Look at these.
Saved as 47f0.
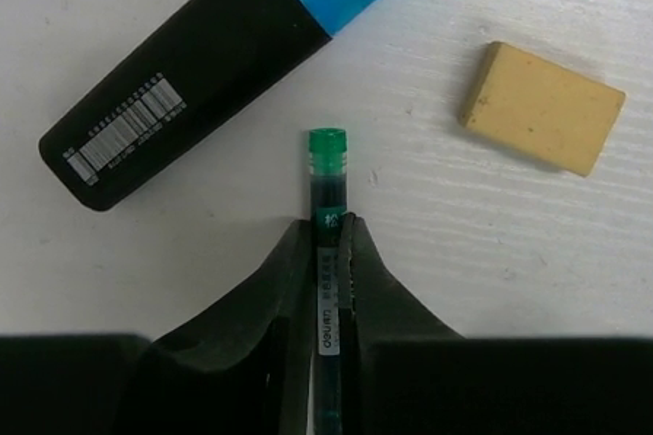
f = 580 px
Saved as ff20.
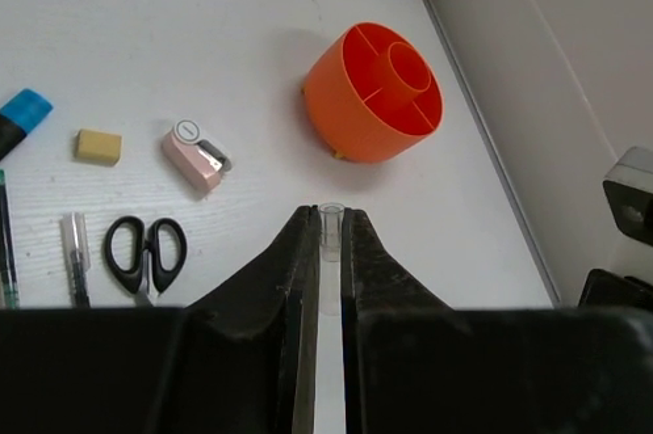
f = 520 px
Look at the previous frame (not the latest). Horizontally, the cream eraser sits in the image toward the right.
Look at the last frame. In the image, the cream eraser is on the left.
